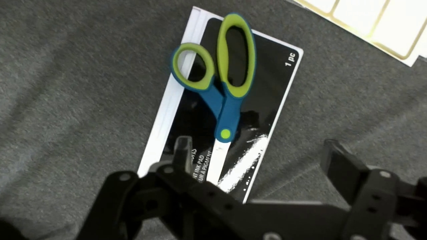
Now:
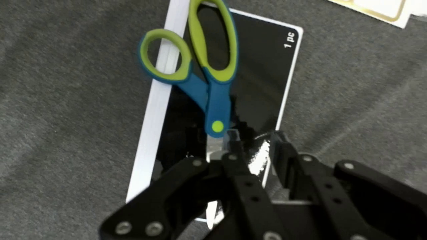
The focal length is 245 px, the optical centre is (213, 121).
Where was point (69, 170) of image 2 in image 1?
[106, 145]
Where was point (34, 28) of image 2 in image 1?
[94, 19]
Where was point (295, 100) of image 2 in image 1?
[306, 115]
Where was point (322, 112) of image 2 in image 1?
[327, 128]
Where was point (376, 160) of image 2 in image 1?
hidden
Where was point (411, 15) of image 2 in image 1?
[419, 56]
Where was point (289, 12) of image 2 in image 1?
[315, 37]
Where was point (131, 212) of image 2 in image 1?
on the gripper
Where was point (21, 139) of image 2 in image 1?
[70, 113]
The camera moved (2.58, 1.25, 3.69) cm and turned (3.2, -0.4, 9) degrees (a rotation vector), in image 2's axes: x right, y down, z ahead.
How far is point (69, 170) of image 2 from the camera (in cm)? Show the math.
Match in image 1: (106, 145)
Lens distortion: small
Without the rotation = (106, 145) rotated by (-3.2, 0.4, -9) degrees = (113, 175)
Shift in x = 113 - 69 = 44 px
Pixels from centre = 113 - 213 = -100 px
Depth = (focal length * move right - pixels from centre * move ahead) / shift = (245 * 2.58 - (-100) * 3.69) / 44 = (632.1 - (-369)) / 44 = 1001.1 / 44 = 22.8 cm
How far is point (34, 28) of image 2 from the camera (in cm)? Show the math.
Match in image 1: (94, 19)
Lens distortion: small
Without the rotation = (94, 19) rotated by (-3.2, 0.4, -9) degrees = (85, 54)
Shift in x = 85 - 34 = 51 px
Pixels from centre = 85 - 213 = -128 px
Depth = (focal length * move right - pixels from centre * move ahead) / shift = (245 * 2.58 - (-128) * 3.69) / 51 = (632.1 - (-472.32)) / 51 = 1104.42 / 51 = 21.7 cm
